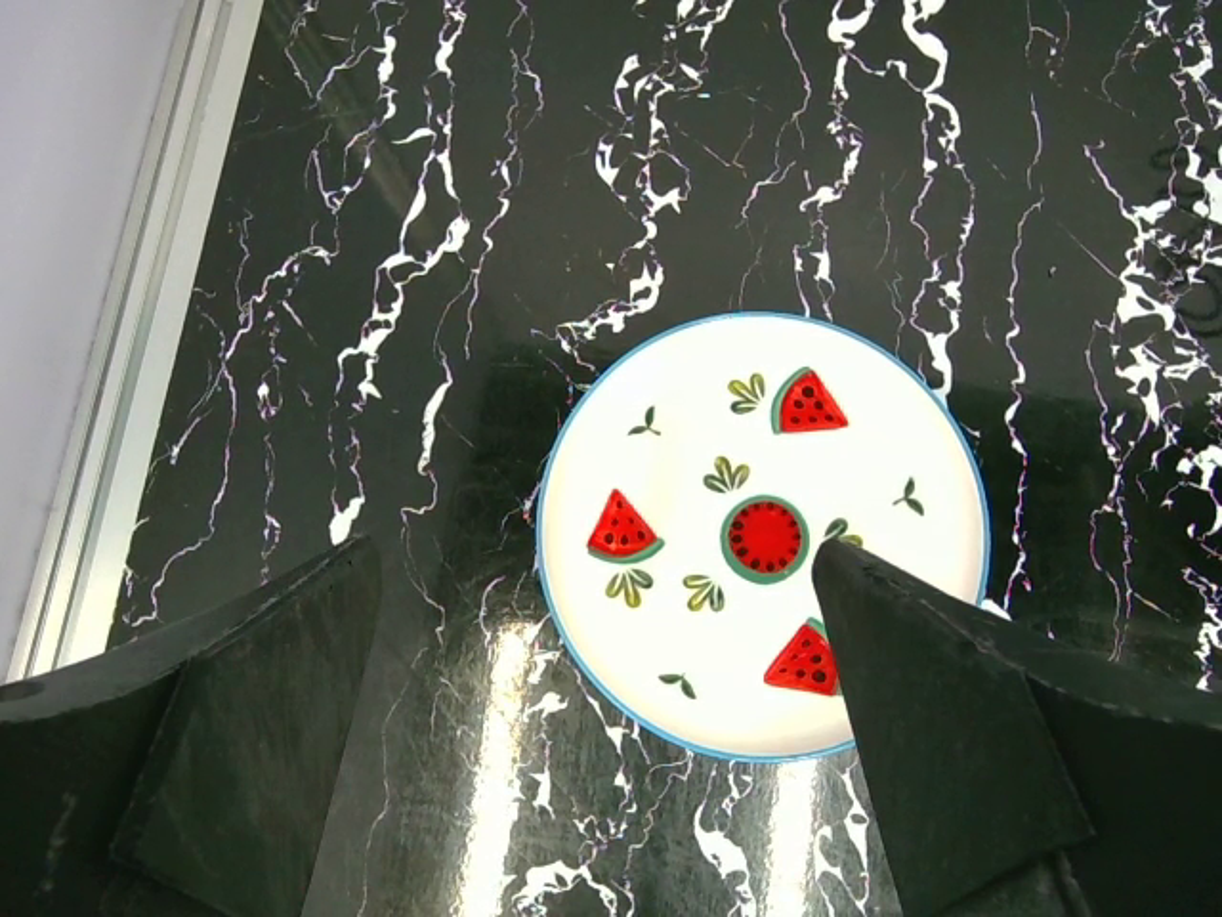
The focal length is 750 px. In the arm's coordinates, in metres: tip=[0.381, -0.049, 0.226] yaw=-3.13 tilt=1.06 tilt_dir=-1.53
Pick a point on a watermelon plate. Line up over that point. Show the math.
Watermelon plate: at (726, 478)
Spot straight below the gripper: (633, 591)
Error right in the image ~ 0.045 m
Error up in the image ~ 0.054 m
Image right, in the arm's axes = (cos(yaw), sin(yaw)) = (cos(-3.13), sin(-3.13)) = (-1.000, -0.012)
Image up, in the arm's axes = (-sin(yaw), cos(yaw)) = (0.012, -1.000)
Move = error right * image right + error up * image up = 0.045 * (-1.000, -0.012) + 0.054 * (0.012, -1.000) = (-0.044, -0.055) m
Target = tip + move = (0.381, -0.049) + (-0.044, -0.055) = (0.337, -0.104) m
Length of the move = sqrt((-0.044)**2 + (-0.055)**2) = 0.070 m
Lined up before moving (within 0.02 m)? 0.070 >= 0.02, so no
